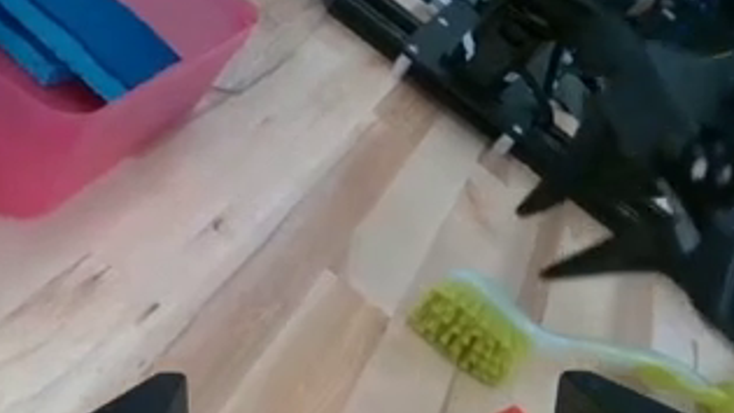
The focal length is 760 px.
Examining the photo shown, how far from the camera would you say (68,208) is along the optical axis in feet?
1.091

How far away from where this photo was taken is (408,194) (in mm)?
513

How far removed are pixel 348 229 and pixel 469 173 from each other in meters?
0.173

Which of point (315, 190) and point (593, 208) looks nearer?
point (315, 190)

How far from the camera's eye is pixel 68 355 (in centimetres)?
27.7

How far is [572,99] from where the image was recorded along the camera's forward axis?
67.9 centimetres

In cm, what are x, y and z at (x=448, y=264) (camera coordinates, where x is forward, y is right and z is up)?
(47.6, 5.0, -3.7)

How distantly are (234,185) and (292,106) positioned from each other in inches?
4.60

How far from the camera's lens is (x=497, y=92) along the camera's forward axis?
661 millimetres

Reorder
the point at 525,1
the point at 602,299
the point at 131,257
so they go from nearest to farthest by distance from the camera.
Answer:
the point at 131,257 → the point at 602,299 → the point at 525,1

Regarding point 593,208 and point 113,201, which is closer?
point 113,201

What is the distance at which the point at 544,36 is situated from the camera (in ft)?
2.073

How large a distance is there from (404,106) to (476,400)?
280 millimetres

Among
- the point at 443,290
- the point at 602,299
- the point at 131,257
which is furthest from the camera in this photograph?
the point at 602,299

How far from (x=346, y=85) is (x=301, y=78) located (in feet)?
0.142

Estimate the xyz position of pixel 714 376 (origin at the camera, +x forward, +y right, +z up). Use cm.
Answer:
(57.3, 25.8, -12.8)

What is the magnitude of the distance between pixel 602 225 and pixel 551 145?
8.0cm

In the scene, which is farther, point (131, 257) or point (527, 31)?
point (527, 31)

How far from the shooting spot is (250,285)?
1.191 ft

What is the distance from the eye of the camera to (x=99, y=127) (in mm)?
297

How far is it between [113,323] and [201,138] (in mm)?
154

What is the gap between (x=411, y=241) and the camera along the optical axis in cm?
47.3

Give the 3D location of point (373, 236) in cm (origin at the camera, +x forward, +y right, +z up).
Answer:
(45.4, 0.3, -1.9)
